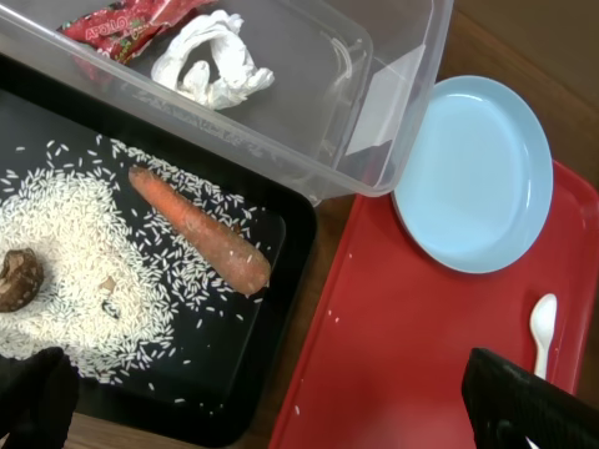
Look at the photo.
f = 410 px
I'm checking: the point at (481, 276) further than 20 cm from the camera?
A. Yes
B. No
A

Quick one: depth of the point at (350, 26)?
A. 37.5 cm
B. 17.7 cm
A

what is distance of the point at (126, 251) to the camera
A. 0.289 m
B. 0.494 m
A

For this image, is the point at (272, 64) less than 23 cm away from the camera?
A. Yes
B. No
B

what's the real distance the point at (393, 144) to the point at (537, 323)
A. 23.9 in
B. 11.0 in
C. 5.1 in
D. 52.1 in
B

